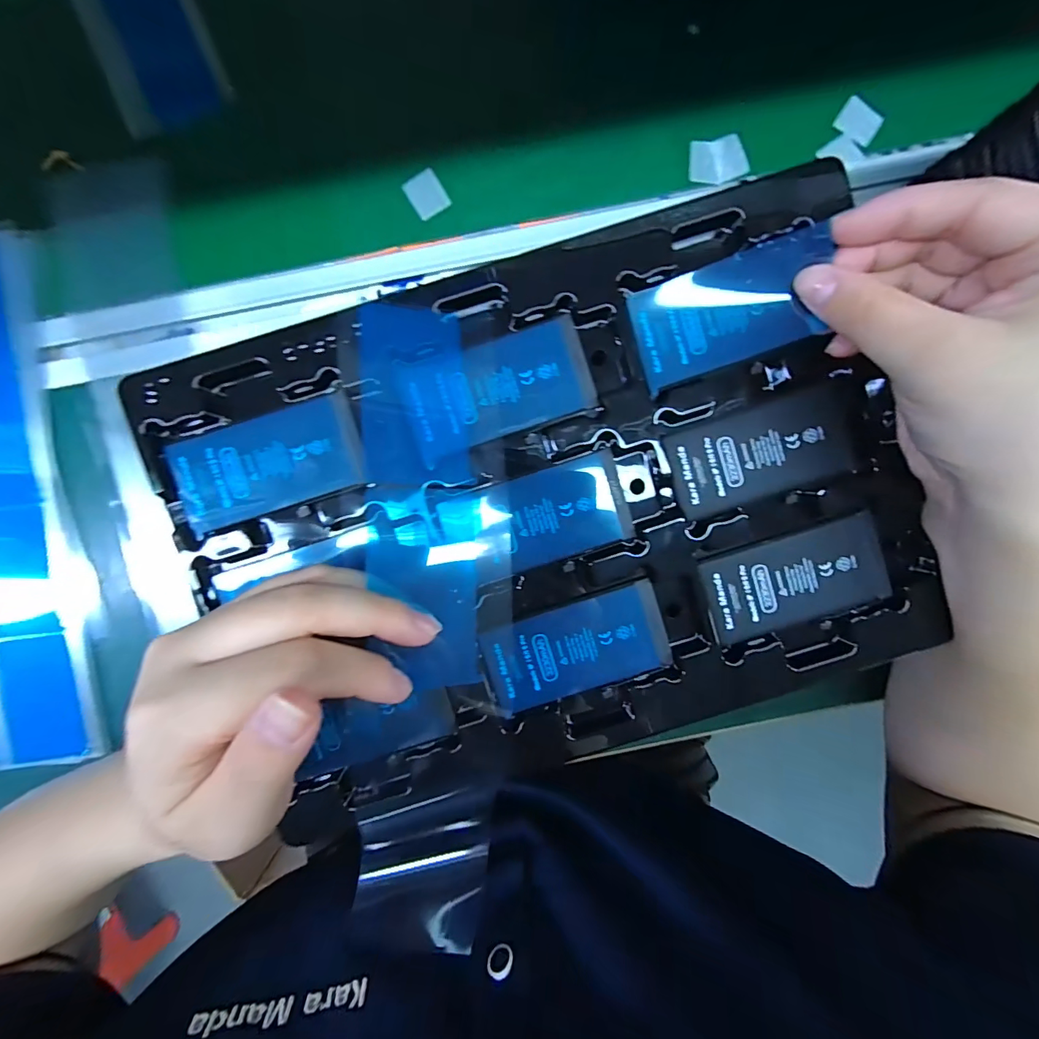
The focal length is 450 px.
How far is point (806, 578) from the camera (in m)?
0.211
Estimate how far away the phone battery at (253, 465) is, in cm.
20.5
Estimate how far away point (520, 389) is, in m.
0.205
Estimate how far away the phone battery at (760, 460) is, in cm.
21.1
